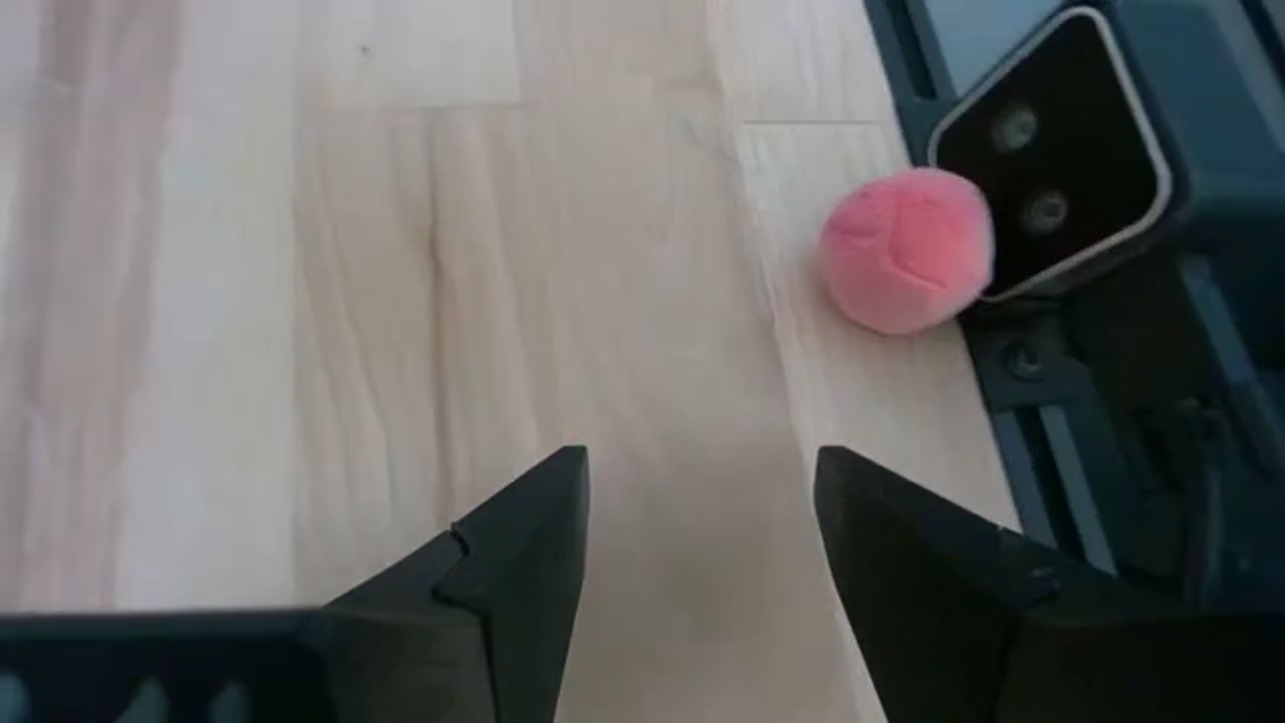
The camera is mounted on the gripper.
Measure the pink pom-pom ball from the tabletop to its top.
~2.8 centimeters

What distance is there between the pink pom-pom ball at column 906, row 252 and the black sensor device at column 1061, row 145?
~3.2 centimeters

